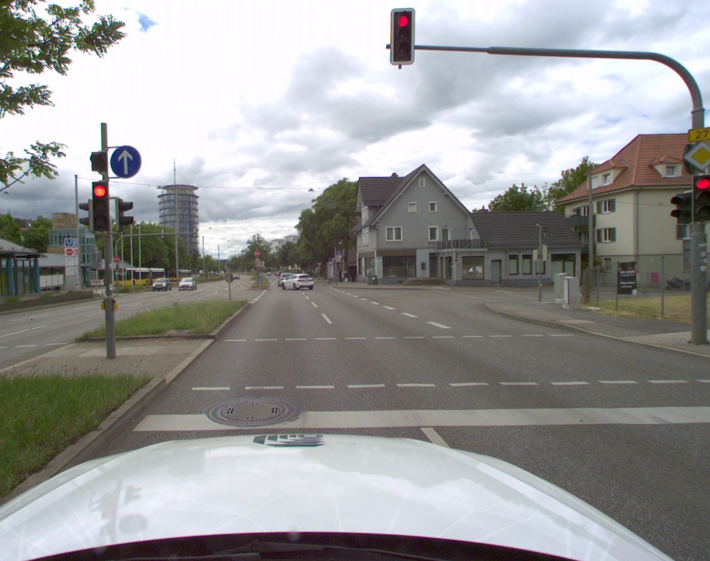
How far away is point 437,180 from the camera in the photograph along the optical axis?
44.8 meters

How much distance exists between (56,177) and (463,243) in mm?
40291

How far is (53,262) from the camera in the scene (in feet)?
164

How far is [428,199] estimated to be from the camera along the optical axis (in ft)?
149

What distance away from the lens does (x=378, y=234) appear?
44565 mm

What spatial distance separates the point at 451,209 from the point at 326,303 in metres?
28.0

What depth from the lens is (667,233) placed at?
1769 inches

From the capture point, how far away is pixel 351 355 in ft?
26.1

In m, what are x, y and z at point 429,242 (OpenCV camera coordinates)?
(7.16, -3.83, 45.54)

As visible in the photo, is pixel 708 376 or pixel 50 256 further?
pixel 50 256

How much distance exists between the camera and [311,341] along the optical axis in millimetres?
9482

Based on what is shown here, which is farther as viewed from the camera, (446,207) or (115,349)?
(446,207)

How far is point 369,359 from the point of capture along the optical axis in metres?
7.65

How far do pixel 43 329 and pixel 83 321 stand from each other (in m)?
1.93

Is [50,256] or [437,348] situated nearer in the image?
[437,348]

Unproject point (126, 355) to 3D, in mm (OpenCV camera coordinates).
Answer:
(-4345, 1408, 7524)

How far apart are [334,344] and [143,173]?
200 inches

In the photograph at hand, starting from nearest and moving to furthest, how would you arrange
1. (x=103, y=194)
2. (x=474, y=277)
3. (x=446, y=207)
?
(x=103, y=194), (x=474, y=277), (x=446, y=207)

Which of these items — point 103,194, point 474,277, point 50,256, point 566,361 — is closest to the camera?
point 103,194

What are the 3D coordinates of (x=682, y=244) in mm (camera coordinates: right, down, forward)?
(29420, -3351, 45233)

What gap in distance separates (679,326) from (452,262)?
89.8 feet

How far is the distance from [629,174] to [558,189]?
17670 millimetres

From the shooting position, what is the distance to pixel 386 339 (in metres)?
10.0
